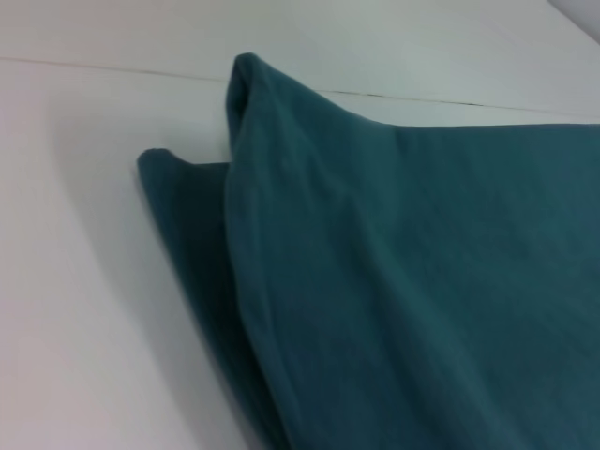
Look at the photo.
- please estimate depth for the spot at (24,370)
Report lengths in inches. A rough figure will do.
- The camera is 8 inches from the spot at (24,370).
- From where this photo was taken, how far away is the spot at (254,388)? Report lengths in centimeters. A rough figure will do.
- Its depth is about 22 centimeters.
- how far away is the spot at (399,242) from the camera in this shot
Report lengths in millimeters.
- Its depth is about 315 millimeters.
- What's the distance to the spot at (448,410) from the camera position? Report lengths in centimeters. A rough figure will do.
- Depth: 22 centimeters.
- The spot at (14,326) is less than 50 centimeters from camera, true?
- yes
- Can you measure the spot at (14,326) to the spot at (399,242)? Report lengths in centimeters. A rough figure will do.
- I'd say 19 centimeters.
